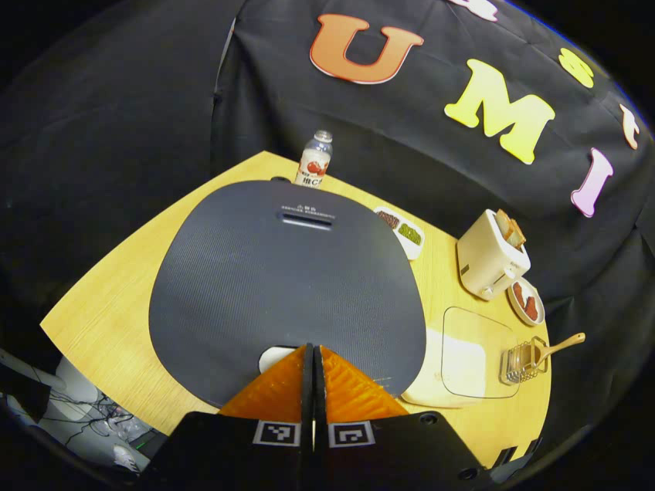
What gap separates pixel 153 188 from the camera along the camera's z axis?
2.211ft

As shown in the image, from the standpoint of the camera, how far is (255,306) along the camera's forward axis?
0.521ft

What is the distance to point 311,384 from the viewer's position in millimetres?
100

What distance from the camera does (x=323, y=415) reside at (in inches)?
2.91

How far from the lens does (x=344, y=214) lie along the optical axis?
9.89 inches

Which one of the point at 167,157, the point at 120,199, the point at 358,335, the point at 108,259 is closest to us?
the point at 358,335

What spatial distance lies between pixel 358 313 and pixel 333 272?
42mm

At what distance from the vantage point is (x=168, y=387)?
0.208 meters

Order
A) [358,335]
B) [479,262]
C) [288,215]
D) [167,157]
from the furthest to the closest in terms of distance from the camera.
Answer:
[167,157], [479,262], [288,215], [358,335]

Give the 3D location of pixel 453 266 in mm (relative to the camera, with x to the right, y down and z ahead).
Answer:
(322, 59, 571)

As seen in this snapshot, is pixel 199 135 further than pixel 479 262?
Yes

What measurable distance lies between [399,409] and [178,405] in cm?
28.1

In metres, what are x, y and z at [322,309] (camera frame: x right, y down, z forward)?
(-0.003, 0.053, 0.172)

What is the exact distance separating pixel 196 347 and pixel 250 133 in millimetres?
838

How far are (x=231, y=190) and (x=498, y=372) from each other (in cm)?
60.0

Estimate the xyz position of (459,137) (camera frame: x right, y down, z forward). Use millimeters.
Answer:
(395, -368, 595)

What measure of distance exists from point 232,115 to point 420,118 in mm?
623

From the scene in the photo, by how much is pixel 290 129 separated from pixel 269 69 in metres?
0.260

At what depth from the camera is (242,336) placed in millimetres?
142

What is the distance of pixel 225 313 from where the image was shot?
0.148 m

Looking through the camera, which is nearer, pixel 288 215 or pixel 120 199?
pixel 288 215

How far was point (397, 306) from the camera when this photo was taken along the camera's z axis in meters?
0.192
